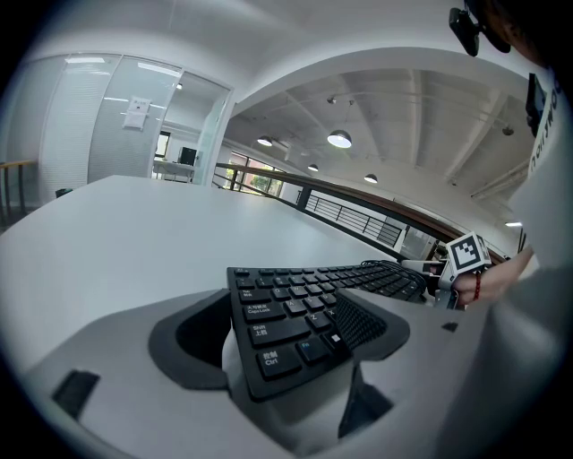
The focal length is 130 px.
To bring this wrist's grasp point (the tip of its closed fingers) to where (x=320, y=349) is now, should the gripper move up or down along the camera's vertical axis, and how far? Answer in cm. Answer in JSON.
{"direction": "down", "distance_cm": 2.7}

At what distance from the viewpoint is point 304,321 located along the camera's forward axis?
0.297 feet

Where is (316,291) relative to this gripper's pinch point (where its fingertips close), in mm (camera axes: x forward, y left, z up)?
(7, -21, -6)

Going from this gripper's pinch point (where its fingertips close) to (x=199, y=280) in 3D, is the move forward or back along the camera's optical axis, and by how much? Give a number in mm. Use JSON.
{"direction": "forward", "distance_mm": 26}

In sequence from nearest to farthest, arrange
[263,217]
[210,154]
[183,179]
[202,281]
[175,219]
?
[202,281]
[175,219]
[263,217]
[210,154]
[183,179]

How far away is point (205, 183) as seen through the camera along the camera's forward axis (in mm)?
2135

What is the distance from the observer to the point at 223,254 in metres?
0.198

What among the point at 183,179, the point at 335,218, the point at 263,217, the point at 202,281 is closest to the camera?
the point at 202,281

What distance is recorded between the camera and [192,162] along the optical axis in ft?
9.836

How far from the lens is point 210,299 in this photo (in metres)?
0.069

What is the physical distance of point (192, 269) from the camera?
0.145m

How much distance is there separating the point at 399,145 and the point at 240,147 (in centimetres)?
557.3

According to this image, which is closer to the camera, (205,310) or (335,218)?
(205,310)

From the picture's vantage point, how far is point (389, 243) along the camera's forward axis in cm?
479.7

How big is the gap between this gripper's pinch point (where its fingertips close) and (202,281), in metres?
0.107

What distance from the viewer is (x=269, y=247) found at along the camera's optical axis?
267 millimetres

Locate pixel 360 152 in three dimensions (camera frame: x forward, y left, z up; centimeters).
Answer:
(456.1, -295.0, 293.3)

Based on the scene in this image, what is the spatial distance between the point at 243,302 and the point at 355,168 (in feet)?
21.855

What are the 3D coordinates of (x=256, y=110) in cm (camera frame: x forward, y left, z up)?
(349.9, 92.9, 372.6)

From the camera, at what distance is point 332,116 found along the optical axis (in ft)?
10.633

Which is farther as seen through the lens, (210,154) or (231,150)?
(231,150)

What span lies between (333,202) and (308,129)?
3521 mm

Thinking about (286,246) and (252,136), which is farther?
(252,136)

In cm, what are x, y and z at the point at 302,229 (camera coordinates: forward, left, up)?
(46.2, -5.7, -0.7)

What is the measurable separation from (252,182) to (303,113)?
3383 mm

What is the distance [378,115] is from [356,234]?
402.3 cm

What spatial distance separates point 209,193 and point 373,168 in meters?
6.374
